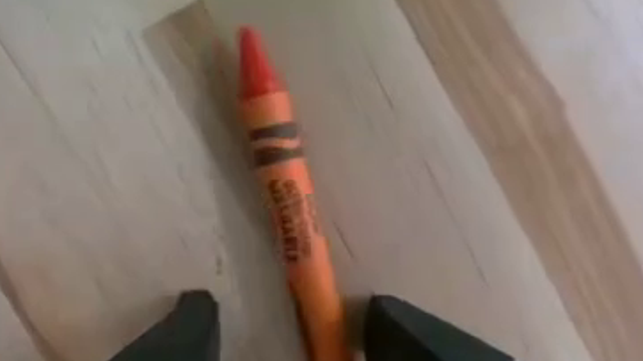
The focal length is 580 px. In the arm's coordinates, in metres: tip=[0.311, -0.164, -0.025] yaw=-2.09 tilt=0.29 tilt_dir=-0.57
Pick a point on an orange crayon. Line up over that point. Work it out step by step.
Orange crayon: pixel (295, 233)
Where the gripper would land: (299, 312)
Offset right in the image ≈ -0.003 m
Offset up in the image ≈ 0.018 m
Image right, in the arm's axes = (cos(yaw), sin(yaw)) = (cos(-2.09), sin(-2.09)) = (-0.496, -0.868)
Image up, in the arm's axes = (-sin(yaw), cos(yaw)) = (0.868, -0.496)
Move = offset right × image right + offset up × image up = -0.003 × (-0.496, -0.868) + 0.018 × (0.868, -0.496) = (0.017, -0.006) m
Target = tip + move = (0.311, -0.164) + (0.017, -0.006) = (0.328, -0.170) m
Distance to move = √(0.017² + (-0.006)²) = 0.018 m
Lined up already (within 0.02 m)? 0.018 < 0.02, so yes
